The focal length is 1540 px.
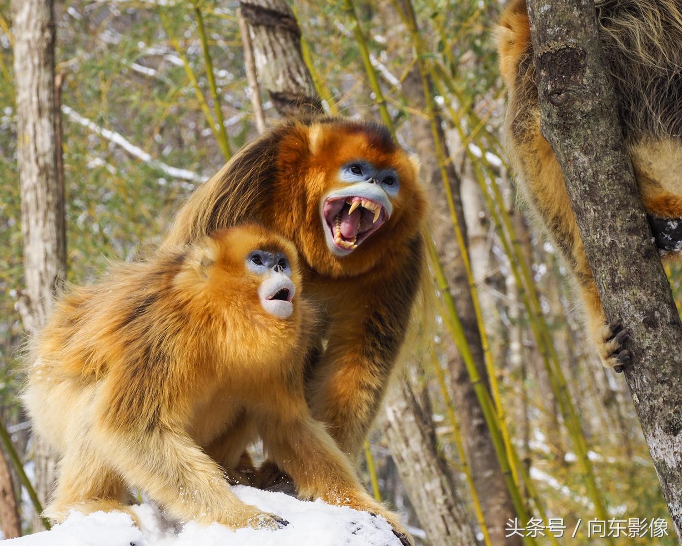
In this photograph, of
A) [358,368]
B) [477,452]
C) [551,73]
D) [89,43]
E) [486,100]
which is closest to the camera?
[551,73]

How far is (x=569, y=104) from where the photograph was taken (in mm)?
3611

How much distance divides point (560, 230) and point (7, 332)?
32.5 ft

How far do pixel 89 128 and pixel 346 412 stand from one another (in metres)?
6.95

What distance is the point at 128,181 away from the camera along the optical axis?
1176 centimetres

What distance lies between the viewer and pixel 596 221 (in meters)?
3.60

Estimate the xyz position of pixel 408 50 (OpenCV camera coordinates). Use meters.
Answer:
(0.47, -1.55, 10.72)

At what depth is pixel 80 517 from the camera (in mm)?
3996

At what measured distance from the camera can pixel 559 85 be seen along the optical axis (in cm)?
362

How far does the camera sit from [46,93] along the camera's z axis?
708cm

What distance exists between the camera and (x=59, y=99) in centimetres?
741

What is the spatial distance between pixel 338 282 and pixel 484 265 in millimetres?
8542

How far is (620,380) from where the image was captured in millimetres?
18000

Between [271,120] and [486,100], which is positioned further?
[486,100]

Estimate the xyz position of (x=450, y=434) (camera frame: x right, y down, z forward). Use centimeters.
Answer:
(103, 151, 1443)

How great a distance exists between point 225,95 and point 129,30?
15.2 feet

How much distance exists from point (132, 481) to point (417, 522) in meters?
17.8

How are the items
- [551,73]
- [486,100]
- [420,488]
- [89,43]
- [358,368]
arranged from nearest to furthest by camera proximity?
[551,73] < [358,368] < [420,488] < [486,100] < [89,43]

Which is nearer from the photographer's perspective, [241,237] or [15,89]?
[241,237]

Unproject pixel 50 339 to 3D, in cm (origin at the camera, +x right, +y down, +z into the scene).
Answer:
(-88, 20, 467)

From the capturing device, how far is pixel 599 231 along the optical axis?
11.8ft

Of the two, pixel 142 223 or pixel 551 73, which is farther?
pixel 142 223

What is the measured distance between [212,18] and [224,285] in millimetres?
8171
